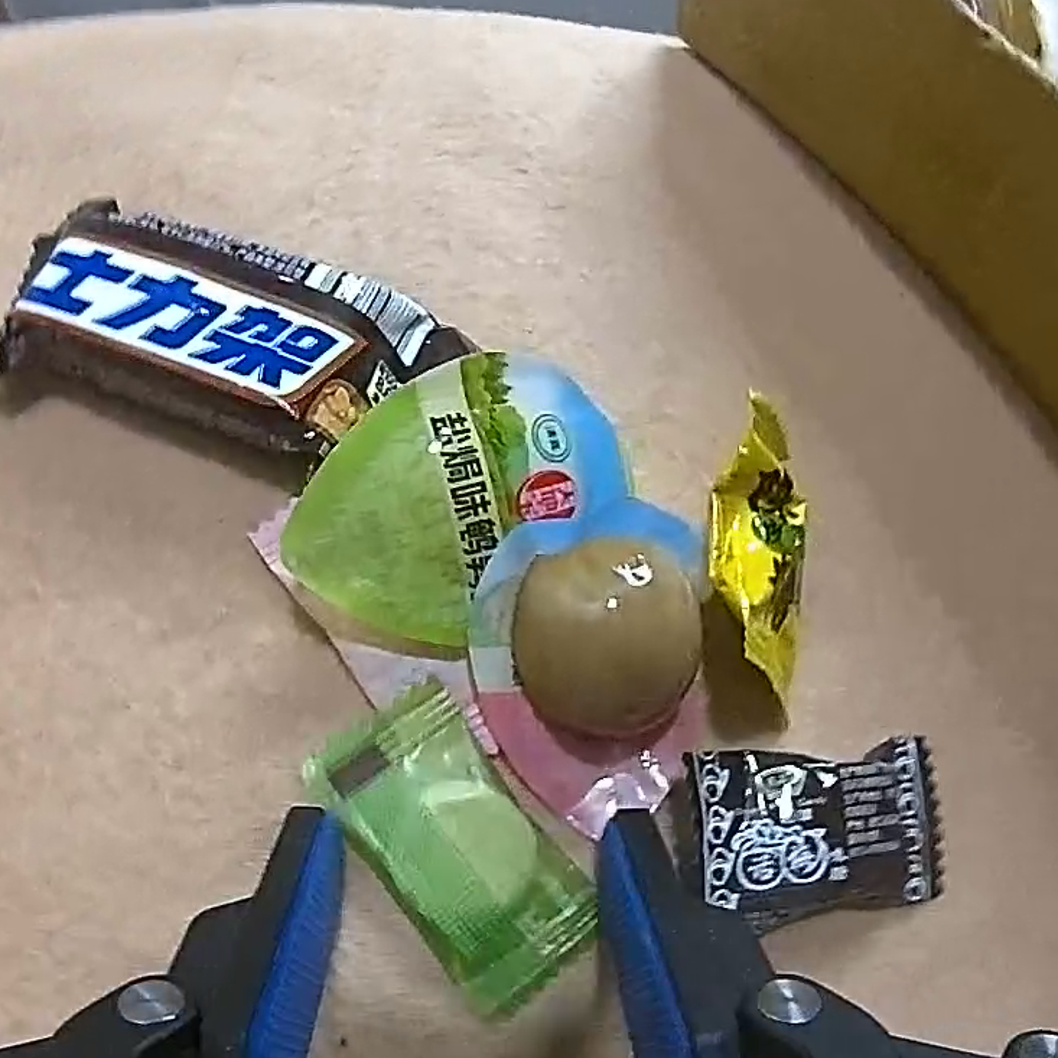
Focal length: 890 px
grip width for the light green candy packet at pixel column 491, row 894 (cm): 2.2
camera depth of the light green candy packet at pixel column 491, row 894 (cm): 12.0
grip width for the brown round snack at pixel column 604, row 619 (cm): 2.6
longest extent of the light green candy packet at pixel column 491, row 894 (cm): 4.5
